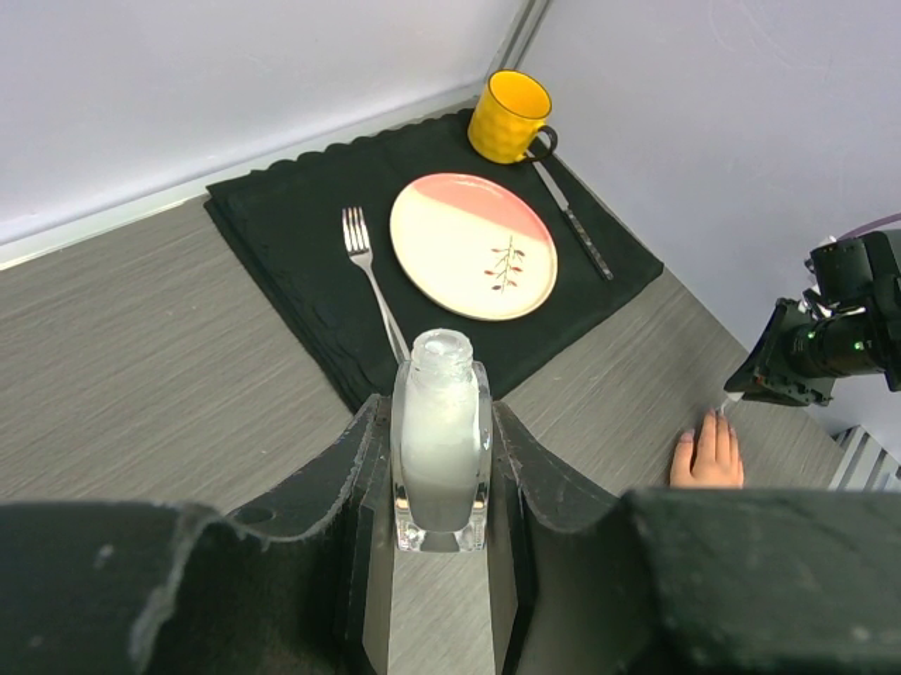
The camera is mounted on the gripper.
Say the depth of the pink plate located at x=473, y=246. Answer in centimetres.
~64.5 centimetres
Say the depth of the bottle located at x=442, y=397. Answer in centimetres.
~11.4 centimetres
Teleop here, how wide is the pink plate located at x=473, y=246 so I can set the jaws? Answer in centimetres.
~20.7 centimetres
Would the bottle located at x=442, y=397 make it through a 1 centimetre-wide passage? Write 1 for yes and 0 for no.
0
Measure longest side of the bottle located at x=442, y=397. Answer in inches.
~1.9 inches
